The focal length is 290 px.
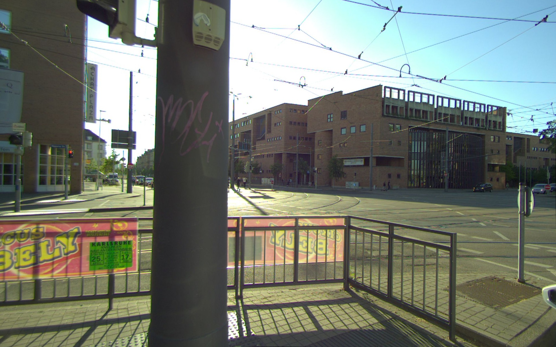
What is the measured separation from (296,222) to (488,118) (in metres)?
80.4

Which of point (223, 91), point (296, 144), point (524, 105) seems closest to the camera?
point (223, 91)

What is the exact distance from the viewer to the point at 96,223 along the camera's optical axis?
8644mm

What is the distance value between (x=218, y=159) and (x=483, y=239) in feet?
27.1

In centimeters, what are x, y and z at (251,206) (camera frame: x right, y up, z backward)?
(-146, -151, -1447)

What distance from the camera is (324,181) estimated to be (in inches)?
2712

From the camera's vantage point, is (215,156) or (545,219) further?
(545,219)

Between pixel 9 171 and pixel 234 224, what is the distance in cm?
2274

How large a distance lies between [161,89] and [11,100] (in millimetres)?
23273

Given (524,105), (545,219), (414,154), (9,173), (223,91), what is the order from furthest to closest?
(414,154) > (9,173) > (524,105) > (545,219) > (223,91)

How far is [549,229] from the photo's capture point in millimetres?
9248

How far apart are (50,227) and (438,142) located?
6636 centimetres

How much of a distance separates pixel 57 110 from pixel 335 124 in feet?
174

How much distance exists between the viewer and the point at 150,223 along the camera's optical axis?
29.4ft

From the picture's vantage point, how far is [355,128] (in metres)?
61.2

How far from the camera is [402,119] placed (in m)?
59.6

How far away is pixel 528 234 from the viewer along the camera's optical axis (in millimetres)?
8392

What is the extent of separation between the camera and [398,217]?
1165cm

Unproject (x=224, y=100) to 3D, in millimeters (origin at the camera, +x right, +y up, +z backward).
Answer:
(-400, 525, -2064)

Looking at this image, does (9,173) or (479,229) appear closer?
(479,229)

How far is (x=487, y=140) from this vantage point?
229 ft

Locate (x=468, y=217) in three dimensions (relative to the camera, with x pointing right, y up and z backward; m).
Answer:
(8.02, -1.70, -12.14)

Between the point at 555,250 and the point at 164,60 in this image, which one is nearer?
the point at 164,60
